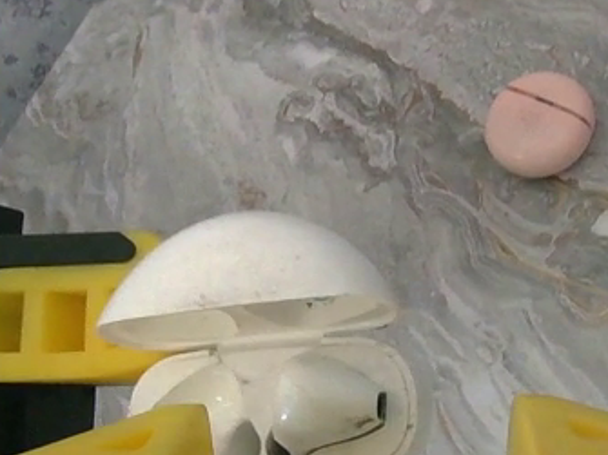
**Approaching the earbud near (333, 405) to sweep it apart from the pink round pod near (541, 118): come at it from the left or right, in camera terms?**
right

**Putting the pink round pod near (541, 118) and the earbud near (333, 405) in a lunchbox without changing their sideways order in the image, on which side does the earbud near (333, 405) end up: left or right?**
left

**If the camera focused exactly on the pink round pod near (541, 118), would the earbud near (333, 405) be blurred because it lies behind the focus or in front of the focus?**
in front of the focus

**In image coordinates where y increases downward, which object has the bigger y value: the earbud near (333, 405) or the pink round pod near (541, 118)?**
the earbud

